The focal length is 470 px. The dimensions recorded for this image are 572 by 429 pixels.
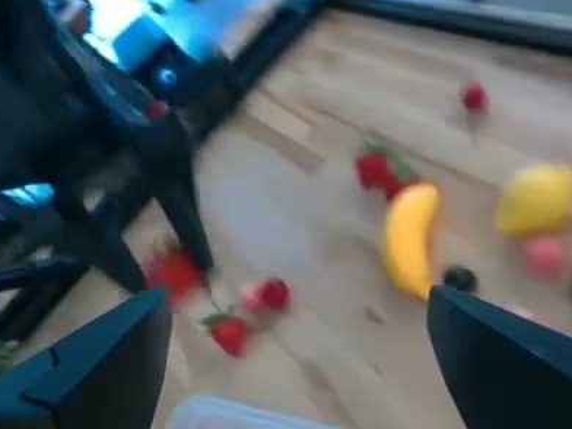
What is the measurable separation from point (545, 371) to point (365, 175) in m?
0.382

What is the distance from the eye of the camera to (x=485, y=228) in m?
0.376

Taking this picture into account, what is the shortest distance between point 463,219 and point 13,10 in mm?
335

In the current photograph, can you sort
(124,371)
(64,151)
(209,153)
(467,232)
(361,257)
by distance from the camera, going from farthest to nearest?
1. (209,153)
2. (361,257)
3. (467,232)
4. (64,151)
5. (124,371)

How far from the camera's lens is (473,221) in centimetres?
38.4

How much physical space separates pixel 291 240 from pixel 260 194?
0.276ft

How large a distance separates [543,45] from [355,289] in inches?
10.71

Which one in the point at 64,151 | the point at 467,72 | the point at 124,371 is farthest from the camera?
the point at 467,72

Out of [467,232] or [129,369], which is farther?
[467,232]

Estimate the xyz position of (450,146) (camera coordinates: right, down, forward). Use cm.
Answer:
(14.7, -6.1, 43.4)

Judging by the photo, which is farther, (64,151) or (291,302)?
(291,302)

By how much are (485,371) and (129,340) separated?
0.207ft

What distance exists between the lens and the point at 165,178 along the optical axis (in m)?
0.245

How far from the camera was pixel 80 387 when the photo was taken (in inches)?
2.42

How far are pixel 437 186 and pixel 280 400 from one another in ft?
0.740

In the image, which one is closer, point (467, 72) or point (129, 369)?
point (129, 369)

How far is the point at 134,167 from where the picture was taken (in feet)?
0.815

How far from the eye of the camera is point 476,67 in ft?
1.529

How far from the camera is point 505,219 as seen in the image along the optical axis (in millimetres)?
346

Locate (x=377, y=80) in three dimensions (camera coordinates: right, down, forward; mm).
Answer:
(100, -147, 532)

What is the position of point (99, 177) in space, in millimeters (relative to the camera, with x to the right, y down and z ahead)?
(-99, -20, 249)

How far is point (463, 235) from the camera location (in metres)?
0.382

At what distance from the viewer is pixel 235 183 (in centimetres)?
56.9
